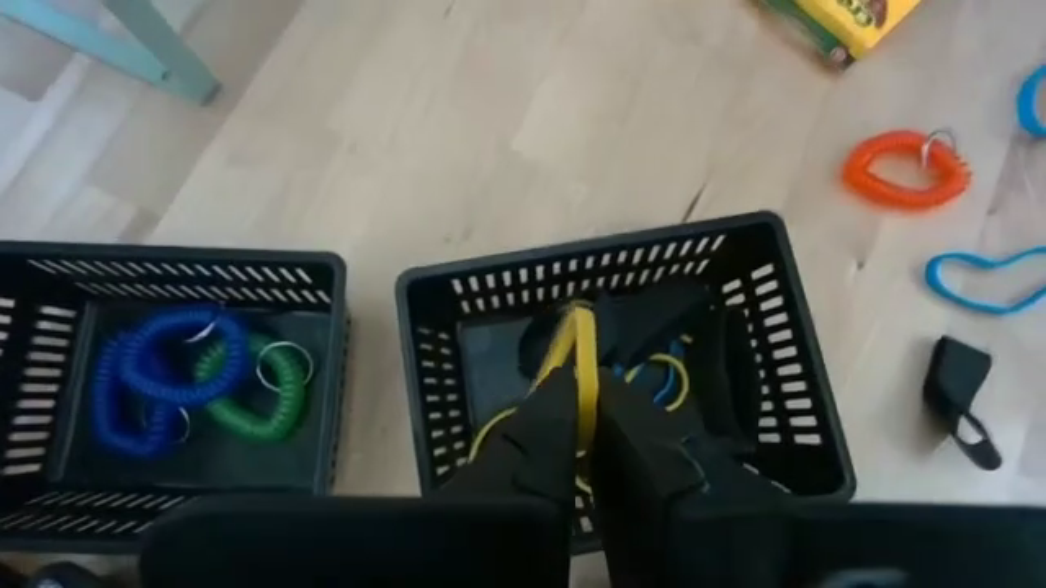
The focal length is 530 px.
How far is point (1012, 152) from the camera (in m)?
0.275
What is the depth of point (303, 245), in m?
0.264
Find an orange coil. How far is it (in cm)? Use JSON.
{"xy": [902, 141], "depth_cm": 26.9}
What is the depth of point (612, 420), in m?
0.081
